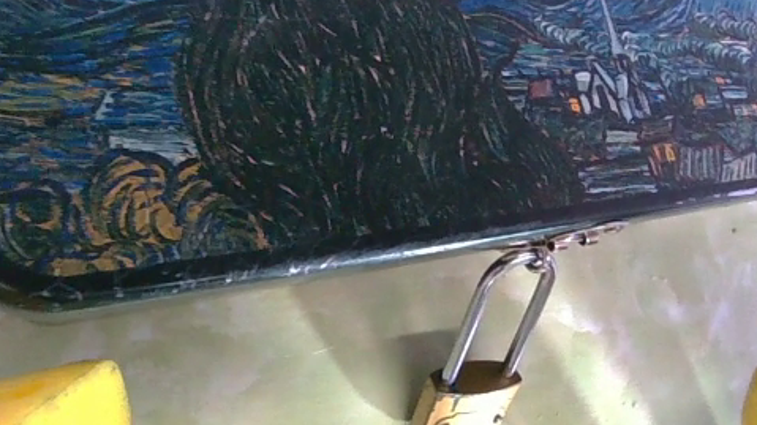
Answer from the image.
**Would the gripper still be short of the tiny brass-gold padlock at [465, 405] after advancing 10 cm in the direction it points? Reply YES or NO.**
NO

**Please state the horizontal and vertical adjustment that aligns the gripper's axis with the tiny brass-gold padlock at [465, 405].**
right 0.9 cm, down 7.8 cm

